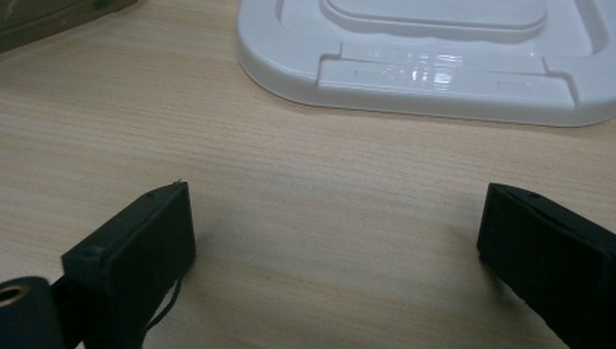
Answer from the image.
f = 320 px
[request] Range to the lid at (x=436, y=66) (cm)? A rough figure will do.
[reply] 12
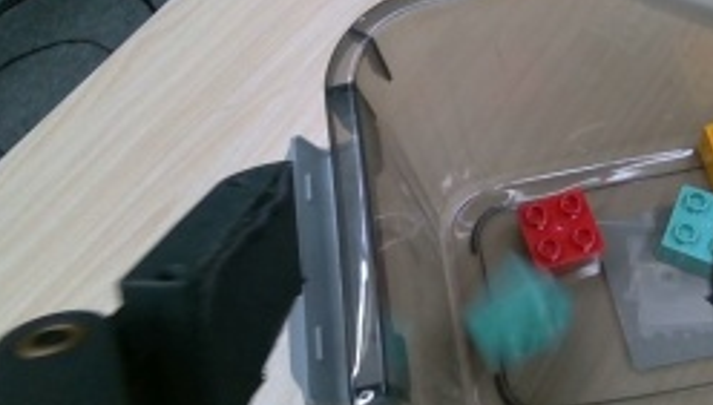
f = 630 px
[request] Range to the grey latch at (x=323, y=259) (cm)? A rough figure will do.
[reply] 21
